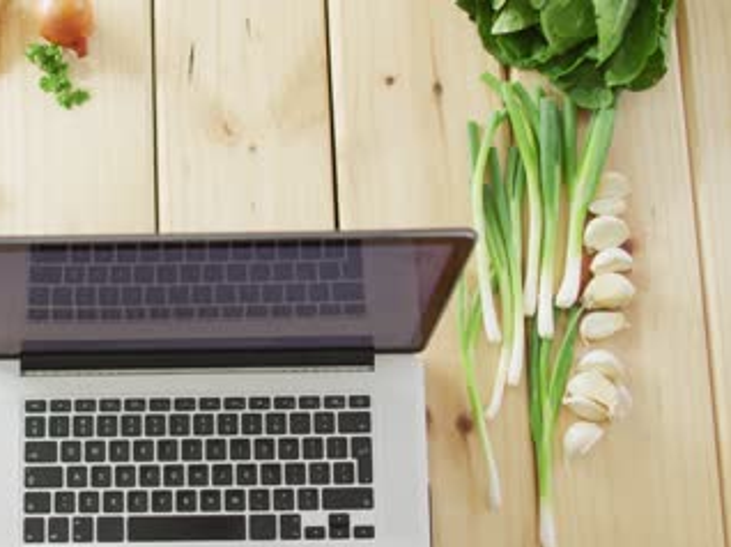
Determine whether the laptop key at 187,529 is positioned at a distance of less than 2 m from the camera.
[1] No
[2] Yes
=> 2
From where this photo was taken, how far away is the green onion at 470,382?
[1] 0.71 m
[2] 1.26 m
=> 2
What's the distance between the bunch of green onions at 527,263 and the parsley sprig at 56,74?
[1] 0.42 m
[2] 0.82 m
=> 1
What's the depth to the black laptop keyboard at 198,470?
[1] 1.22 m
[2] 1.76 m
=> 1
From this vantage point, how far off is the parsley sprig?
[1] 1.32 m
[2] 1.95 m
=> 1
Find the distance between the bunch of green onions at 527,263 and the camera.
[1] 1.29 m
[2] 0.78 m
=> 1
